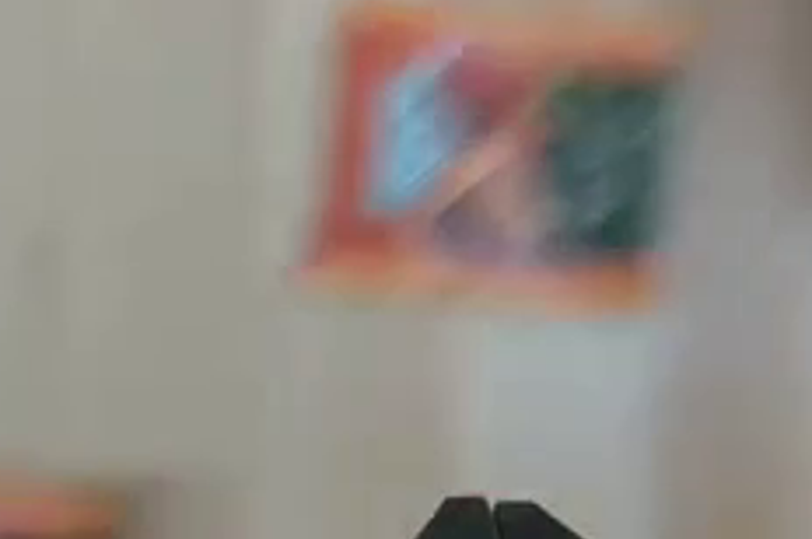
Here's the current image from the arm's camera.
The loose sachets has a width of 7.6 cm.
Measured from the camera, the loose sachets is 25.5 cm away.
